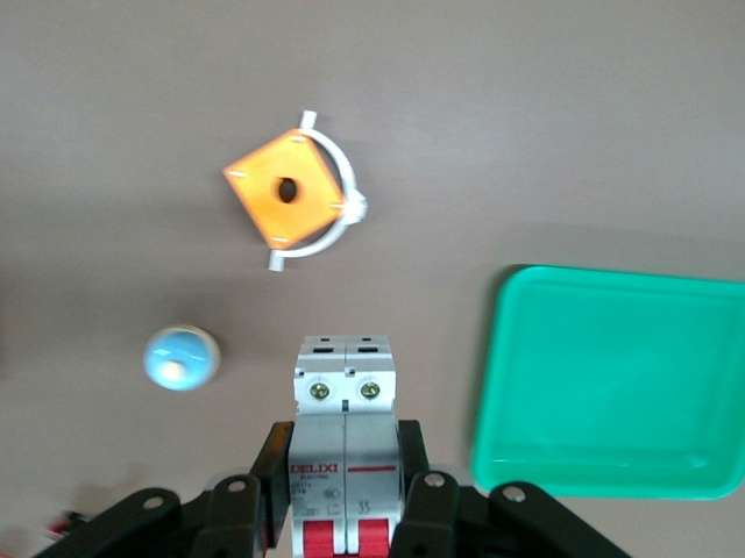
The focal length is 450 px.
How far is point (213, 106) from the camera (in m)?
0.412
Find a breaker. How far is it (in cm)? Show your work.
Location: (345, 456)
Edges: (290, 449), (398, 445)
Size in the image = √((398 - 290)² + (449 - 445)²) = 108 px
Actual size ≈ 3.4 cm
Depth = focal length · actual size / size in the image = 450 · 3.4 / 108 = 14.2 cm
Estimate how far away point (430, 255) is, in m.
0.463
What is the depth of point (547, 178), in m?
0.454
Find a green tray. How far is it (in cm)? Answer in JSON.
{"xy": [614, 395], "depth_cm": 51.7}
